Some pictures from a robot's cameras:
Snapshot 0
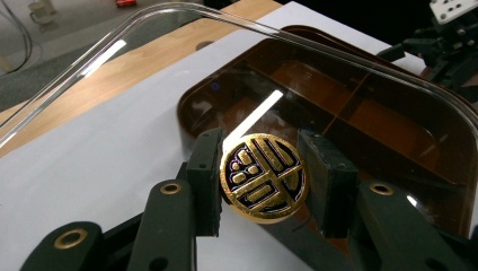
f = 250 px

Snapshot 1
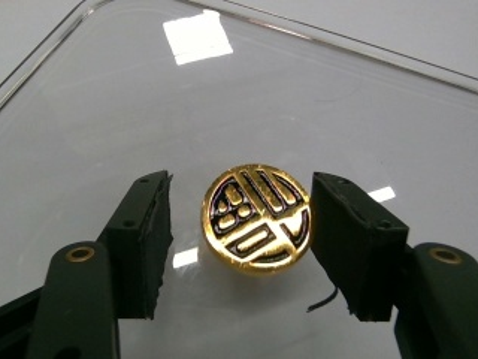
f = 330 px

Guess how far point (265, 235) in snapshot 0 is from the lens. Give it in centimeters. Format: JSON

{"result_cm": 22.7}

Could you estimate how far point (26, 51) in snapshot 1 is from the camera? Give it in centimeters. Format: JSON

{"result_cm": 16.1}

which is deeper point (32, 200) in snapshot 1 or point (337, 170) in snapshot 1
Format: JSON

{"result": "point (337, 170) in snapshot 1"}

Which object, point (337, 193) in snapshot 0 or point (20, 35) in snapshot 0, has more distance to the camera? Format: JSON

{"result": "point (20, 35) in snapshot 0"}

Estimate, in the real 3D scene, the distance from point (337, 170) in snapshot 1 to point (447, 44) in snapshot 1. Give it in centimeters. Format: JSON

{"result_cm": 11.7}

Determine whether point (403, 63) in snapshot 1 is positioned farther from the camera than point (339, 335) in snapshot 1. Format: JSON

{"result": true}

